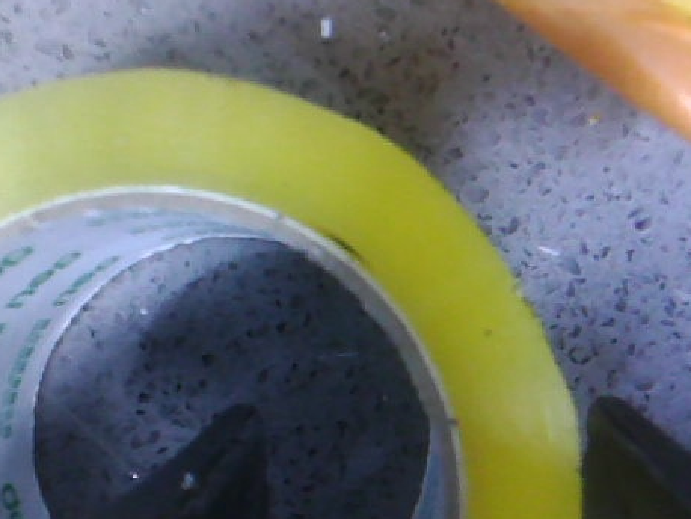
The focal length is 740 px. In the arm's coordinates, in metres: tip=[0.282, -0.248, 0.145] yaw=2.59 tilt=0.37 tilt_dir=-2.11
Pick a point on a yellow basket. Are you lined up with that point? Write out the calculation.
Yellow basket: at (663, 21)
Spot straight below the gripper: (417, 490)
Gap right in the image ≈ 0.023 m
Gap up in the image ≈ 0.060 m
Image right, in the arm's axes = (cos(yaw), sin(yaw)) = (cos(2.59), sin(2.59)) = (-0.852, 0.524)
Image up, in the arm's axes = (-sin(yaw), cos(yaw)) = (-0.524, -0.852)
Move = gap right × image right + gap up × image up = 0.023 × (-0.852, 0.524) + 0.060 × (-0.524, -0.852) = (-0.051, -0.039) m
Target = tip + move = (0.282, -0.248) + (-0.051, -0.039) = (0.231, -0.287) m
Length of the move = √((-0.051)² + (-0.039)²) = 0.064 m
Lined up (within 0.02 m)? 0.064 ≥ 0.02, so no
